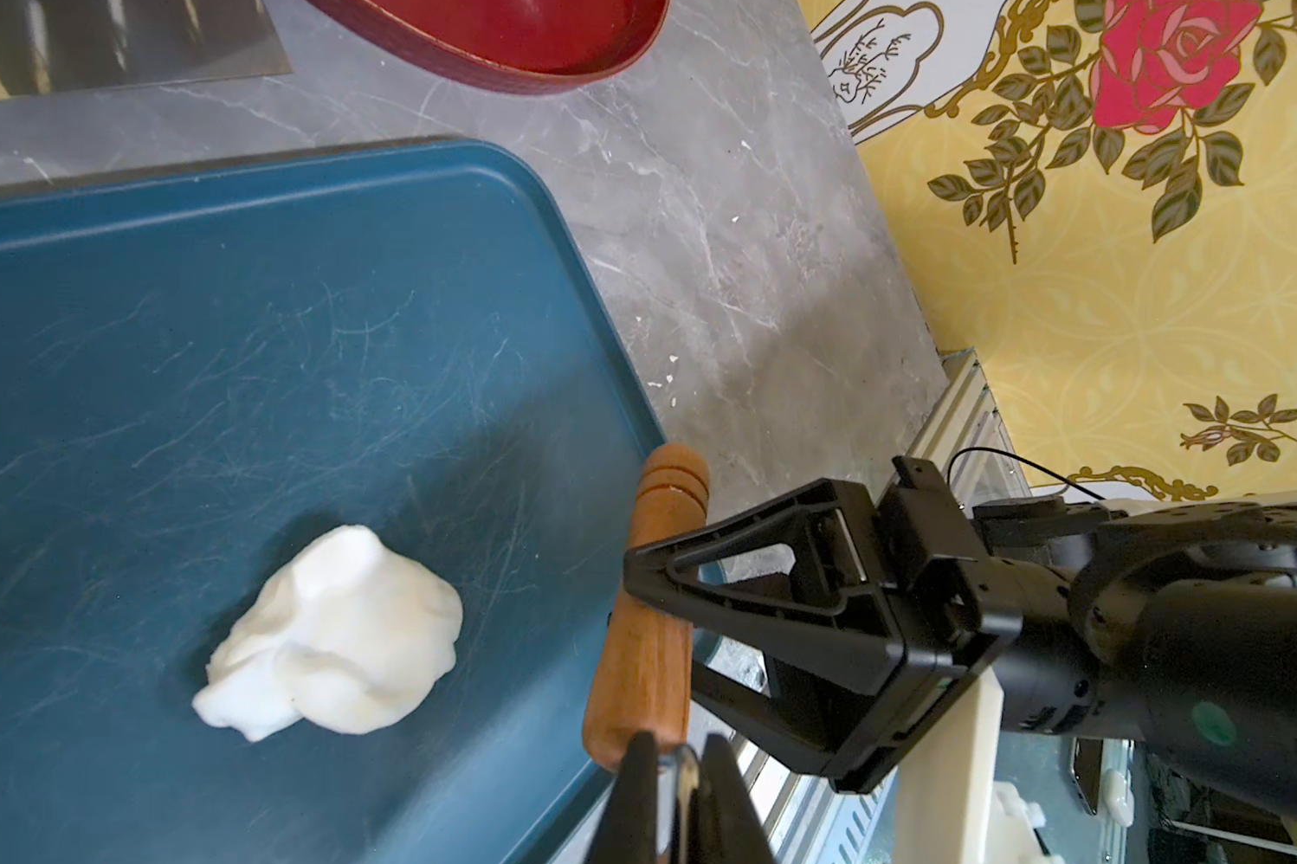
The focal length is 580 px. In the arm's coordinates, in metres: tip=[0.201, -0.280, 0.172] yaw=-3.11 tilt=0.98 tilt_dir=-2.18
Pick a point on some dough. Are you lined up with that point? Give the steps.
Dough: pixel (334, 631)
Spot straight below the gripper: (393, 679)
Error right in the image ~ -0.021 m
Error up in the image ~ 0.016 m
Image right, in the arm's axes = (cos(yaw), sin(yaw)) = (cos(-3.11), sin(-3.11)) = (-1.000, -0.032)
Image up, in the arm's axes = (-sin(yaw), cos(yaw)) = (0.032, -1.000)
Move = error right * image right + error up * image up = -0.021 * (-1.000, -0.032) + 0.016 * (0.032, -1.000) = (0.022, -0.015) m
Target = tip + move = (0.201, -0.280) + (0.022, -0.015) = (0.223, -0.295) m
Length of the move = sqrt(0.022**2 + (-0.015)**2) = 0.027 m
Lined up (within 0.02 m)? 0.027 >= 0.02, so no
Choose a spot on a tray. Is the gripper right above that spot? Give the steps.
Tray: pixel (105, 338)
Spot straight below the gripper: (393, 679)
Error right in the image ~ -0.092 m
Error up in the image ~ 0.100 m
Image right, in the arm's axes = (cos(yaw), sin(yaw)) = (cos(-3.11), sin(-3.11)) = (-1.000, -0.032)
Image up, in the arm's axes = (-sin(yaw), cos(yaw)) = (0.032, -1.000)
Move = error right * image right + error up * image up = -0.092 * (-1.000, -0.032) + 0.100 * (0.032, -1.000) = (0.095, -0.097) m
Target = tip + move = (0.201, -0.280) + (0.095, -0.097) = (0.296, -0.377) m
Length of the move = sqrt(0.095**2 + (-0.097)**2) = 0.136 m
Lined up (within 0.02 m)? 0.136 >= 0.02, so no
